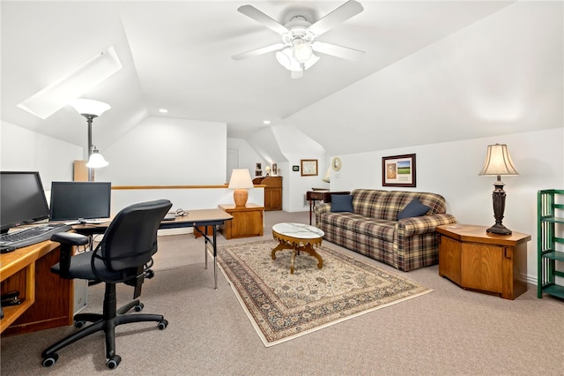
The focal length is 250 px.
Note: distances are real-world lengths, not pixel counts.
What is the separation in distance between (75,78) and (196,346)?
2.72 meters

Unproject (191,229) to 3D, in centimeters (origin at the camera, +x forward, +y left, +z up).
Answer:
(507, 186, -86)

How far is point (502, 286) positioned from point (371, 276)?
1.16m

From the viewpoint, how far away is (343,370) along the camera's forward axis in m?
1.46

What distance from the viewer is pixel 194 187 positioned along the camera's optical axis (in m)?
5.10

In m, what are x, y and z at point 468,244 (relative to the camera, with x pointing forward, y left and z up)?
(2.49, -1.89, -0.57)

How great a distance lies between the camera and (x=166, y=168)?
18.9 ft

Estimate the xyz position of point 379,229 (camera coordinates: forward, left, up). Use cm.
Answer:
(330, -130, -55)

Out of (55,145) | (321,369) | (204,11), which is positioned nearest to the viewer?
(321,369)

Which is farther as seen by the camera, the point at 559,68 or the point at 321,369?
the point at 559,68

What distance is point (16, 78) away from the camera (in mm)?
1751

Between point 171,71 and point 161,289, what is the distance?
2579 millimetres

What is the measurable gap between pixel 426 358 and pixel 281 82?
3.32 metres

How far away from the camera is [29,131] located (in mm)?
2326

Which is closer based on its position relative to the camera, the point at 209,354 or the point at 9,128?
the point at 209,354

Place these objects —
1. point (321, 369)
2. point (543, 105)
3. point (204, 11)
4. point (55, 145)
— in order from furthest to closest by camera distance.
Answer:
point (55, 145) → point (543, 105) → point (204, 11) → point (321, 369)

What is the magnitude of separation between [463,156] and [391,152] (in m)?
1.20

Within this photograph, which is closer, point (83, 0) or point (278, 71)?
point (83, 0)

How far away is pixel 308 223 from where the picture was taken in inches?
237

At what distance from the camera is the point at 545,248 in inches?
97.7

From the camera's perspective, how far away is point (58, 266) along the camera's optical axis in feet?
5.32

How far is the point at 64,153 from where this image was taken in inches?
124

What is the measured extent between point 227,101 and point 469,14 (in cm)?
342
